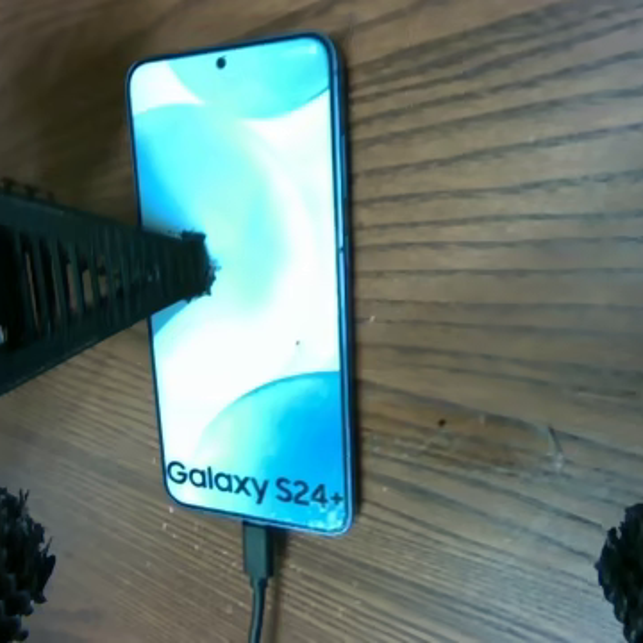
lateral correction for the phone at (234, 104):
left
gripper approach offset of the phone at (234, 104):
122 millimeters
